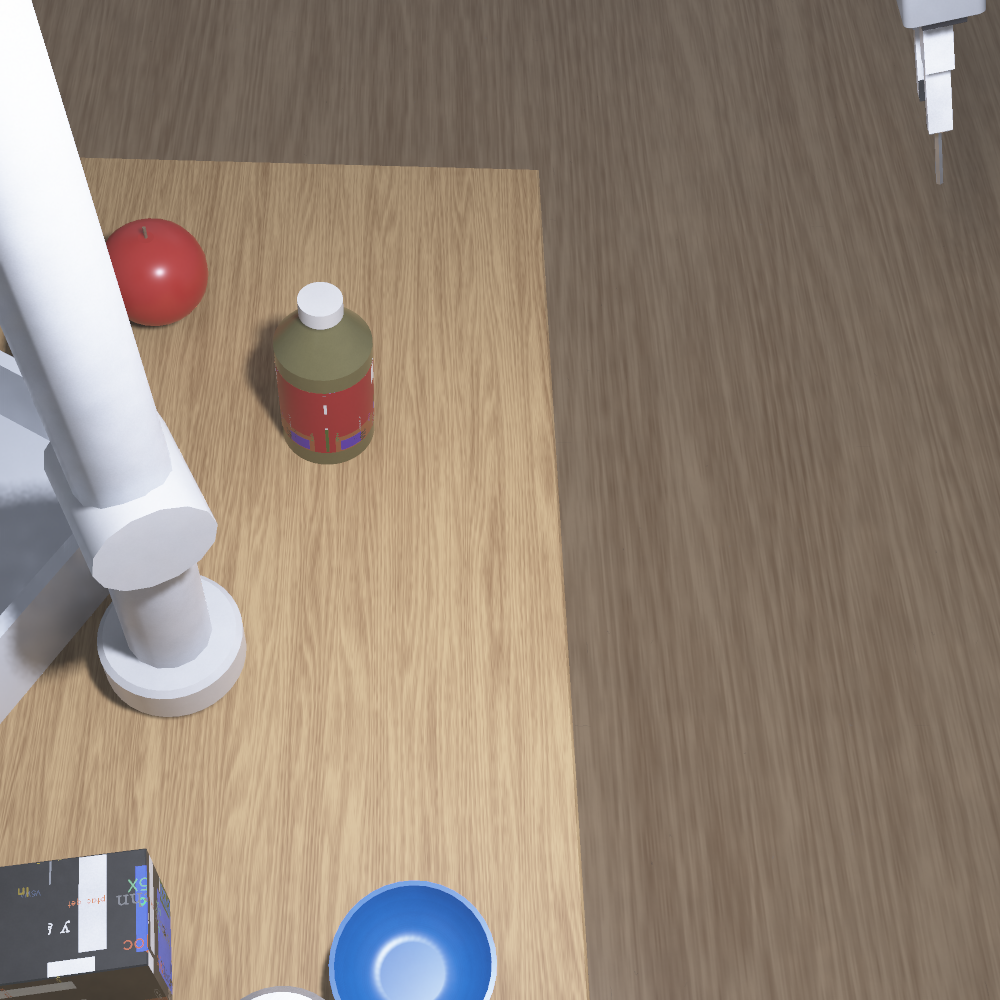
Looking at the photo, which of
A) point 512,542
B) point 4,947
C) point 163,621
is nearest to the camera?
point 4,947

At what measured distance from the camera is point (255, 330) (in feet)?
3.529

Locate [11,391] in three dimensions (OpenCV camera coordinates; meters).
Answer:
(-0.343, -0.076, 0.973)

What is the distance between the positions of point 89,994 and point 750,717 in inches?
38.45

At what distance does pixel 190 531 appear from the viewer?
745mm

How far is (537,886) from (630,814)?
26.62 inches

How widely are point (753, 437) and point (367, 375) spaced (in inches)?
37.10

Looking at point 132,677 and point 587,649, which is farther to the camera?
point 587,649

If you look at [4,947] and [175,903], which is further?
[175,903]

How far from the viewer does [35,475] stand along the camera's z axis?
0.987 m

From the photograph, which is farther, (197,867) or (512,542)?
(512,542)

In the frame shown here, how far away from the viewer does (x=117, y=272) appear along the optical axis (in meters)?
1.016

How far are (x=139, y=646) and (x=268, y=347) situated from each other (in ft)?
0.979

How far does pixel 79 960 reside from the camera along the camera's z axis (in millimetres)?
717

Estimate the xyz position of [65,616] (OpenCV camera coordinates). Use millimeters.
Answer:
(-282, 76, 901)

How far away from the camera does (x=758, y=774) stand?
1544 mm

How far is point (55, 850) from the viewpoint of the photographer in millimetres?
845

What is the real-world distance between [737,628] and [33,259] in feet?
3.963

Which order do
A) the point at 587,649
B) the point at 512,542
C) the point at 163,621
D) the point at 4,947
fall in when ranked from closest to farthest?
1. the point at 4,947
2. the point at 163,621
3. the point at 512,542
4. the point at 587,649

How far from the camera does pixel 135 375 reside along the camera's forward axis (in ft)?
2.159

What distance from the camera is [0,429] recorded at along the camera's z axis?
1.007 m

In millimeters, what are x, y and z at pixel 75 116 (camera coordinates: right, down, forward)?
(-625, -565, 2040)

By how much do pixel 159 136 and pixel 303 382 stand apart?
1241 mm
